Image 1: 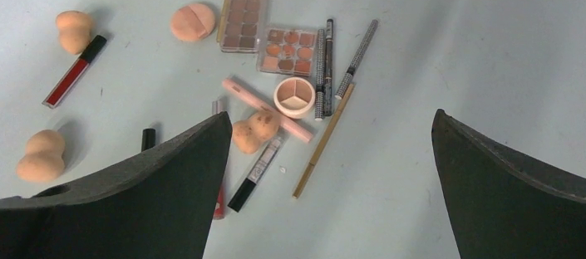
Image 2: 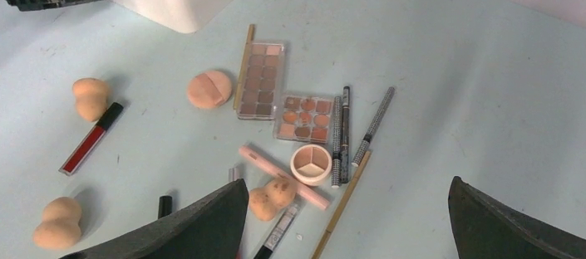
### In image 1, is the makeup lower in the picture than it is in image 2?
no

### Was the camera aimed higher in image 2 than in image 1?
yes

